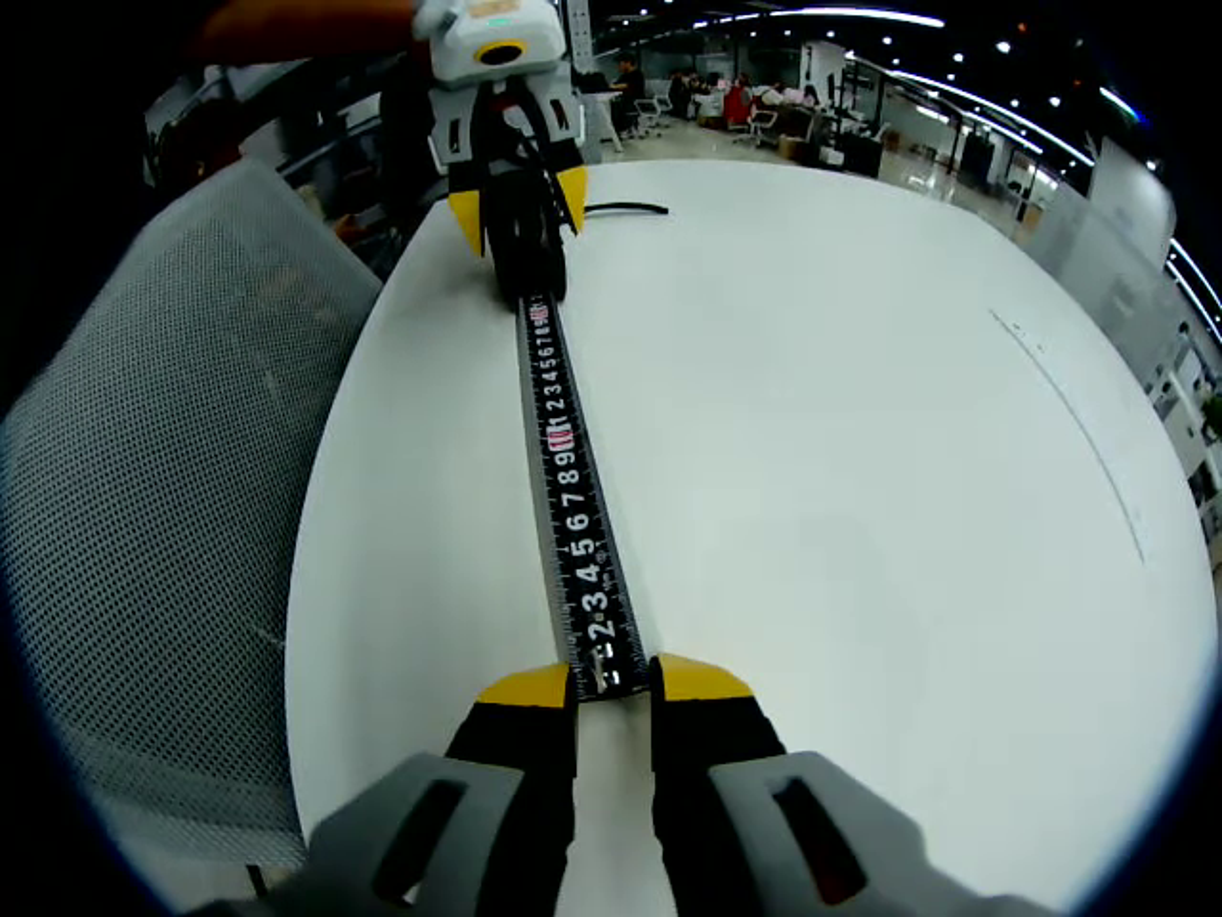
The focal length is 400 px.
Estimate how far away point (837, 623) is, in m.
0.128
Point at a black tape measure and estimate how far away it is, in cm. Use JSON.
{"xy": [587, 591], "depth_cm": 12.7}
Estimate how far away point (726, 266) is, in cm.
26.8
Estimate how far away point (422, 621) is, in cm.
13.8
